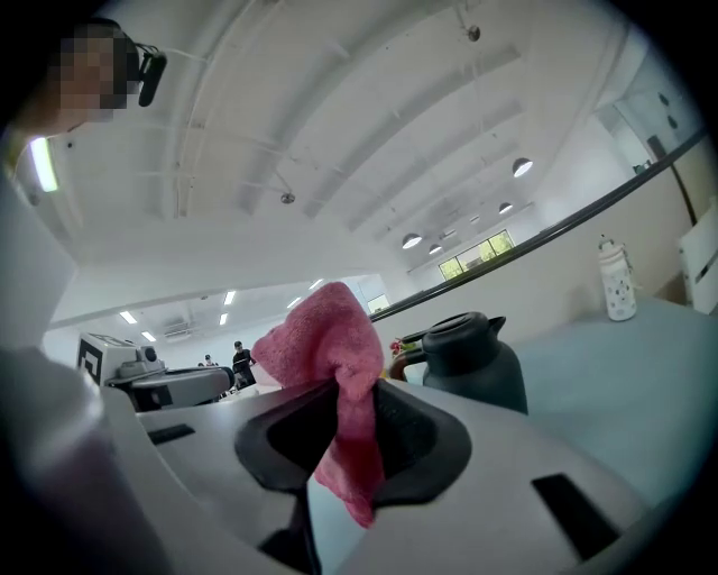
- Does the spot at pixel (366,362) lie beyond 7 cm of the camera?
- Yes
- Has the spot at pixel (386,227) got more than 1000 cm of space between it and the camera?
- No
- is the pink cloth at (333,371) nearer to camera compared to the spot at pixel (412,306)
- Yes
- What is the true 3D distance from the spot at pixel (482,370) to the pink cloth at (333,371), in centimeters?
- 16.4 cm
- Which is nearer to the camera, would you say: the spot at pixel (482,370) or the spot at pixel (362,436)?
- The spot at pixel (362,436)
- The spot at pixel (211,233) vs the spot at pixel (488,388): is the first one nearer the camera?
- No
